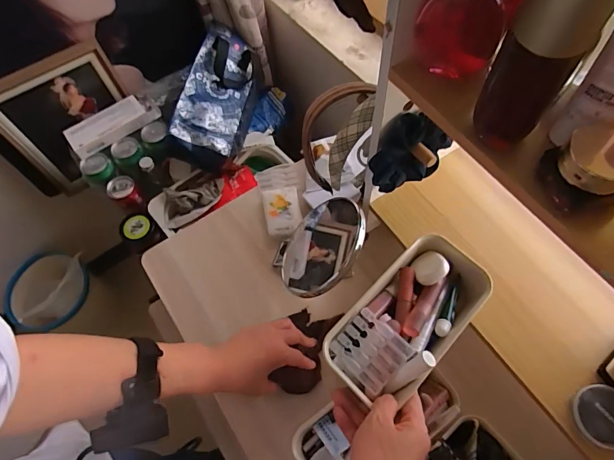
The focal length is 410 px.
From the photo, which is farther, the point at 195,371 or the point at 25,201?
the point at 25,201

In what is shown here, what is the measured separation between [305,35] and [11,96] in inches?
23.64

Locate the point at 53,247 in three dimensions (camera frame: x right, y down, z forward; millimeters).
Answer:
(-707, 48, 1138)

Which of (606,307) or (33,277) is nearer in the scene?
(606,307)

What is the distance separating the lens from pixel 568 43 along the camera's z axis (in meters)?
0.224

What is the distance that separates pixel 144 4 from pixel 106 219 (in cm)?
56.2

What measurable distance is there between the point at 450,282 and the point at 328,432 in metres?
0.232

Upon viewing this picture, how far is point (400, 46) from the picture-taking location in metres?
0.350

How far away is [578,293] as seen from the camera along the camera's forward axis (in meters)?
0.500

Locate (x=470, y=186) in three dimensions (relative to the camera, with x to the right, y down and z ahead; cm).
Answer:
(23.1, -6.2, 57.4)

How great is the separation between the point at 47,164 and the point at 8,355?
74.1 centimetres

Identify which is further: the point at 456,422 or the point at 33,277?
the point at 33,277

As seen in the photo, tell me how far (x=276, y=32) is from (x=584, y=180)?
865mm

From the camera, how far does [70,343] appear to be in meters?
0.368

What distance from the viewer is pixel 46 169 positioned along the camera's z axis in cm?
92.4

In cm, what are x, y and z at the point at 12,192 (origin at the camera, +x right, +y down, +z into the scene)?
(-72.4, -9.3, 100.3)

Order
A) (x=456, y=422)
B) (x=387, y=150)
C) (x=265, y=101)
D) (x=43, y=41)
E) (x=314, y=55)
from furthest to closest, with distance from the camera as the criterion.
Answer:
(x=265, y=101), (x=314, y=55), (x=43, y=41), (x=456, y=422), (x=387, y=150)

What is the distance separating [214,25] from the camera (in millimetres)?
886

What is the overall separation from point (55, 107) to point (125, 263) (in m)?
0.621

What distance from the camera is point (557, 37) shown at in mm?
225

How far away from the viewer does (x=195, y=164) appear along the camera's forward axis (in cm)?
87.9

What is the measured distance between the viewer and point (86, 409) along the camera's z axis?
0.366 meters

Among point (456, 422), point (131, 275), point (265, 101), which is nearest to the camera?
point (456, 422)
